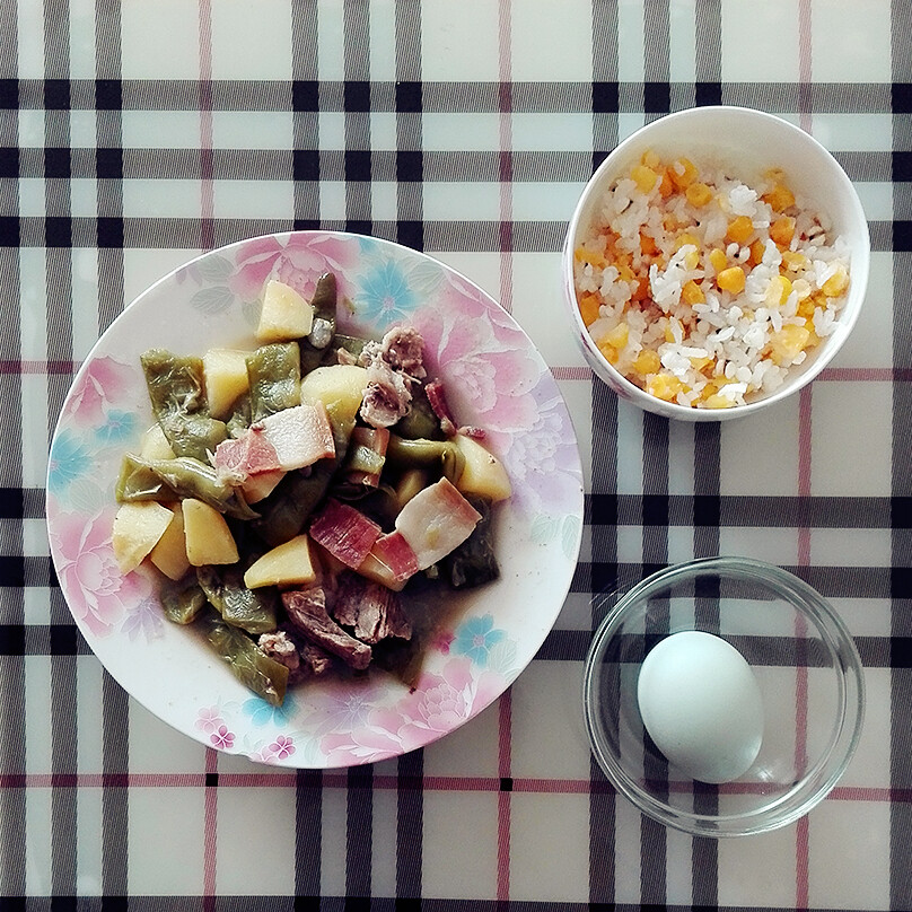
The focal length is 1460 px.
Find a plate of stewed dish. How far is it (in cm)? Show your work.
Location: (313, 498)
Endpoints: (168, 277), (462, 724)
Span in the image = sqrt((462 - 168)^2 + (724 - 277)^2) = 535 px
Real span ≈ 18.9 cm
Distance = focal length * real span / span in the image = 1460 * 18.9 / 535 = 51.6 cm
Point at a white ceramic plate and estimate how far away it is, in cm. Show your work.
Location: (472, 394)
Endpoints: (66, 597), (562, 408)
Span in the image = sqrt((562 - 66)^2 + (597 - 408)^2) = 531 px
Real span ≈ 18.8 cm
Distance = focal length * real span / span in the image = 1460 * 18.8 / 531 = 51.7 cm
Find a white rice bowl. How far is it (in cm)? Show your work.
Location: (721, 319)
Endpoints: (631, 399), (803, 132)
Span in the image = sqrt((803 - 631)^2 + (399 - 132)^2) = 318 px
Real span ≈ 11.7 cm
Distance = focal length * real span / span in the image = 1460 * 11.7 / 318 = 53.7 cm
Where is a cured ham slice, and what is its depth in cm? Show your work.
Location: (277, 444)
Endpoints: (216, 467), (330, 424)
Span in the image = sqrt((330 - 216)^2 + (467 - 424)^2) = 122 px
Real span ≈ 4.1 cm
Distance = focal length * real span / span in the image = 1460 * 4.1 / 122 = 49.1 cm
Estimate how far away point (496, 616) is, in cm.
52.0
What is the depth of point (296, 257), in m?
0.52
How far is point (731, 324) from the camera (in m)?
0.54
